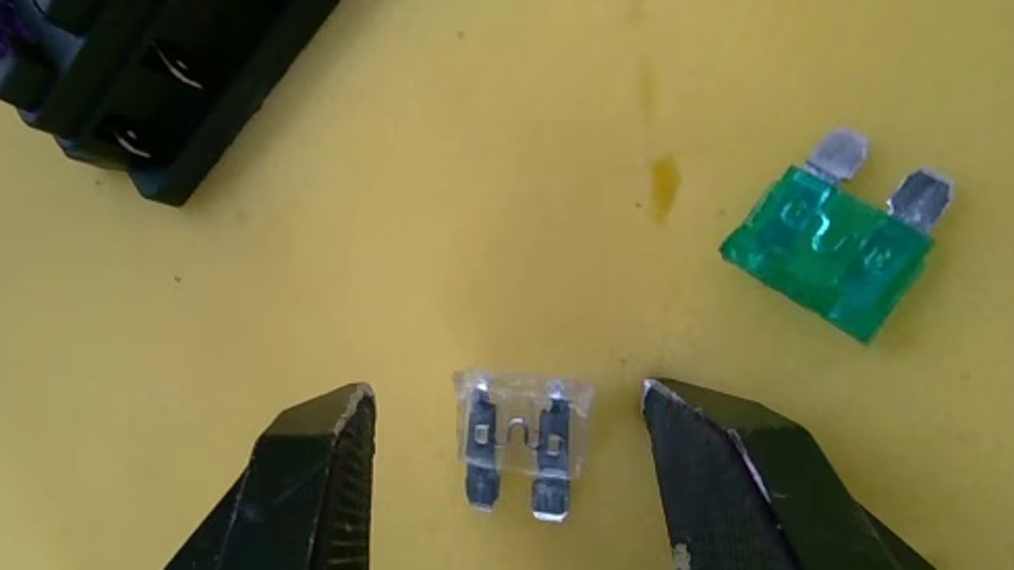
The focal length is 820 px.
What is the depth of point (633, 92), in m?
0.104
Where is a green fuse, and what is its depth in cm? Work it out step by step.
Pixel: (838, 253)
Endpoints: (778, 184), (922, 271)
Size in the image = √((922 − 778)² + (271 − 184)²) = 168 px
Actual size ≈ 1.7 cm
Depth = focal length × actual size ÷ size in the image = 820 × 1.7 ÷ 168 = 8.3 cm
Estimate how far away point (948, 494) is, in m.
0.082
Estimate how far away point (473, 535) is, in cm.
10.8
